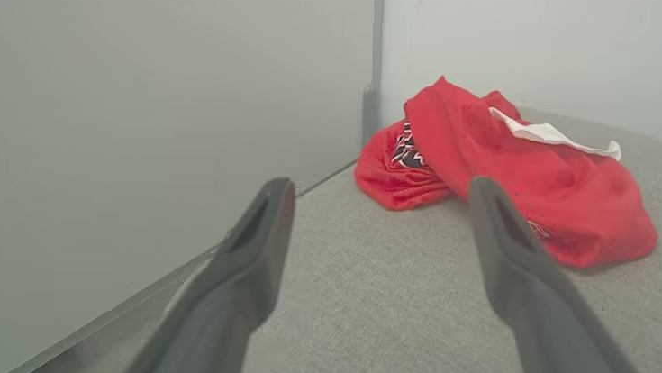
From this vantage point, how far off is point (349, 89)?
Estimated at 0.906 m.
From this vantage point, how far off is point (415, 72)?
Estimated at 0.904 m.
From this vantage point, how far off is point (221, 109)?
Estimated at 0.696 m.
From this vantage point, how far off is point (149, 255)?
Estimated at 0.697 m.
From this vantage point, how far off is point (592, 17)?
Estimated at 0.619 m.
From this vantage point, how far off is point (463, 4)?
Estimated at 0.766 m.
